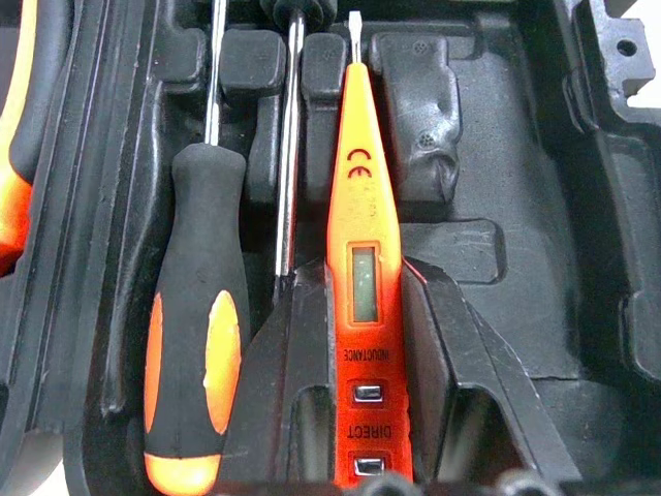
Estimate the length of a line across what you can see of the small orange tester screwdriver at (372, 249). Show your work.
True span ≈ 1.6 cm
Edges: (327, 251), (400, 248)
Span in the image = √((400 − 327)² + (251 − 248)²) = 73 px
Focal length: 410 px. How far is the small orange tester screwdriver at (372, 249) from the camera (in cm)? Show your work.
Distance from the camera = focal length × true span ÷ span in the image = 410 × 1.6 ÷ 73 = 9.0 cm
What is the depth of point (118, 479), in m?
0.08
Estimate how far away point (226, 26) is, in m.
0.12
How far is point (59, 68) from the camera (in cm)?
10.1
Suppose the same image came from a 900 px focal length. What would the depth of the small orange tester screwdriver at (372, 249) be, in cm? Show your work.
Distance from the camera = focal length × true span ÷ span in the image = 900 × 1.6 ÷ 73 = 19.7 cm
